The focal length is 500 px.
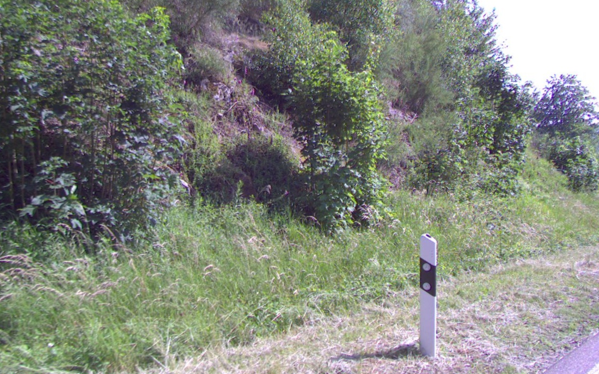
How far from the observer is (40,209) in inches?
210

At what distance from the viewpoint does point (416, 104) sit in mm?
16185

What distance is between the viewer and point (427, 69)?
53.3 ft

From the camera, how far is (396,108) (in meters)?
14.8

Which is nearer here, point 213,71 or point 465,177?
point 213,71

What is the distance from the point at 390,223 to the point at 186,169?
3.79 metres

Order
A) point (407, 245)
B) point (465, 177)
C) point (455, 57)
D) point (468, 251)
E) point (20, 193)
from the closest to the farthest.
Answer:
1. point (20, 193)
2. point (407, 245)
3. point (468, 251)
4. point (465, 177)
5. point (455, 57)

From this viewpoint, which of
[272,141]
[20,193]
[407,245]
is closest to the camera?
[20,193]

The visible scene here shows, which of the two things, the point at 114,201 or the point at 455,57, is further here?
the point at 455,57

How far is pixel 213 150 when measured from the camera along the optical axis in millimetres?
8786

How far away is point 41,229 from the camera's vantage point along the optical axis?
510 centimetres

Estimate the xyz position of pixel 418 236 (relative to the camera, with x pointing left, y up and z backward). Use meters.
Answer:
(-2.11, -0.86, -9.55)

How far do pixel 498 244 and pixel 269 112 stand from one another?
5131 mm

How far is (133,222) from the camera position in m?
6.58

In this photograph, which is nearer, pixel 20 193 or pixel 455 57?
pixel 20 193

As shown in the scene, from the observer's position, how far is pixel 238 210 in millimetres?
7935

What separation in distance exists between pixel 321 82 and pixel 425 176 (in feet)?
15.9

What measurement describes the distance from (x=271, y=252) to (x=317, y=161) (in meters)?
2.31

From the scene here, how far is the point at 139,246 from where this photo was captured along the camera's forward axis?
5.78 metres

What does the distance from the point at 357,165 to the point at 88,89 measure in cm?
465

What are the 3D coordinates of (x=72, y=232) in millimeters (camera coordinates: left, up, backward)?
(2544, -494, -5344)

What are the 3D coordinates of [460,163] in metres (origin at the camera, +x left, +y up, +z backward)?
(-3.69, 0.54, -12.41)

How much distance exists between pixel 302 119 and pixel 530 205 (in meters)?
7.63
